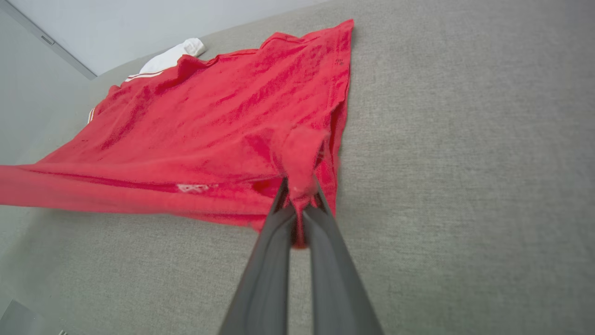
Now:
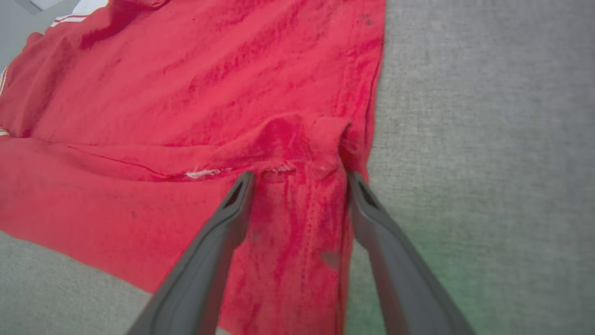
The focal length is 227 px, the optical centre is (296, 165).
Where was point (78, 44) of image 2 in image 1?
[154, 90]
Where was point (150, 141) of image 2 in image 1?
[216, 140]
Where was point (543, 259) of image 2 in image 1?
[438, 166]
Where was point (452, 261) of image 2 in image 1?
[389, 173]
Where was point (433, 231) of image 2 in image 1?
[379, 161]
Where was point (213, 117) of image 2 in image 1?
[255, 122]
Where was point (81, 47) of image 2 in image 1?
[156, 92]
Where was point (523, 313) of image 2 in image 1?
[430, 193]
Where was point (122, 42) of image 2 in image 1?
[187, 88]
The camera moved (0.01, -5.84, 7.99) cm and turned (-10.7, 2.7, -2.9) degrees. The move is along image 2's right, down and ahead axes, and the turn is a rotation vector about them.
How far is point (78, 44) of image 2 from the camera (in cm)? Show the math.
Match in image 1: (154, 90)
Lens distortion: too large to triangulate
Depth by eye ≈ 21.6 cm
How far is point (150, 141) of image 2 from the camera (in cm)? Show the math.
Match in image 1: (216, 140)
Lens distortion: small
Corrected for the turn = (216, 140) rotated by (10.7, -2.7, 2.9) degrees = (203, 90)
Disparity in x = 203 - 150 = 53 px
Pixels from centre = 203 - 296 = -93 px
Depth = (focal length * move right - pixels from centre * move ahead) / disparity = (227 * 0.01 - (-93) * 7.99) / 53 = (2.27 - (-743.07)) / 53 = 745.34 / 53 = 14.1 cm
